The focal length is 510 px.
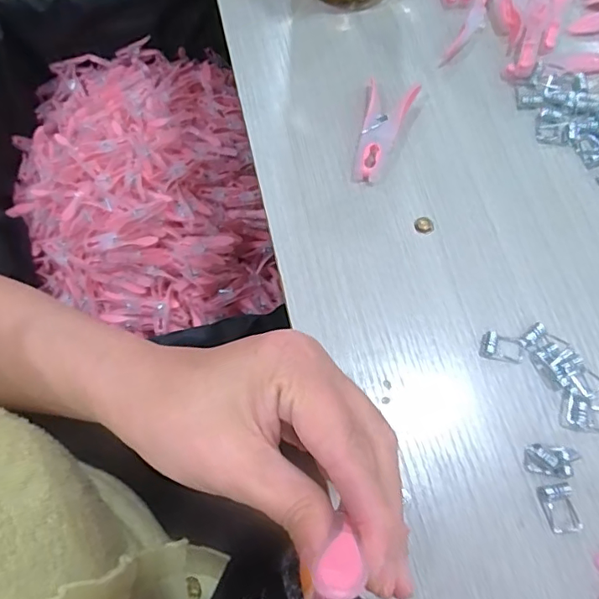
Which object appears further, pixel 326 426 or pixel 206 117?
pixel 206 117

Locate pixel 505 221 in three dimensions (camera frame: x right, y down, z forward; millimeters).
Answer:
(130, -49, 323)

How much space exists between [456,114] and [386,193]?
83 millimetres

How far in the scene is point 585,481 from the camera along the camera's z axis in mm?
267

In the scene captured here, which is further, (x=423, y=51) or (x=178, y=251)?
(x=178, y=251)

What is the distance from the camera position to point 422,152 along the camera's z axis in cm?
34.2

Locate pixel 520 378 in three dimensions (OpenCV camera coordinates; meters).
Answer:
(0.123, 0.044, 0.285)

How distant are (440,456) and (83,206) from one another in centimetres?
62.6

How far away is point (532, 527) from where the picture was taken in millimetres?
260

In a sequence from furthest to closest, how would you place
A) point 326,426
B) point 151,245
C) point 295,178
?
point 151,245 → point 295,178 → point 326,426

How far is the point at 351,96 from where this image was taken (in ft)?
1.168

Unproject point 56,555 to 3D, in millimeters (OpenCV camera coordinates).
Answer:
(-98, 103, 207)

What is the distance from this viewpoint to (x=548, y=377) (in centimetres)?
28.5

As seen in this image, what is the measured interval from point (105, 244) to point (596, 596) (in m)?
0.641

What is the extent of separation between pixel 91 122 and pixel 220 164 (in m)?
0.257

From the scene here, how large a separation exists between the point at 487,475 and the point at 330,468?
5.41 inches

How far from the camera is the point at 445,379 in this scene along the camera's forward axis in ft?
0.939

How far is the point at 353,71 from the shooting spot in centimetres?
36.6

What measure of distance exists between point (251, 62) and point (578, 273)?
26.5 cm

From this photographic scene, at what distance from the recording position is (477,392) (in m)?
0.284

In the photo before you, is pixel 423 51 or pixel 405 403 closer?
pixel 405 403

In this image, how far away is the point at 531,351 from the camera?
28.9cm

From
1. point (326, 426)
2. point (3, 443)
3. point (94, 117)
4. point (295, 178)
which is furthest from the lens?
point (94, 117)
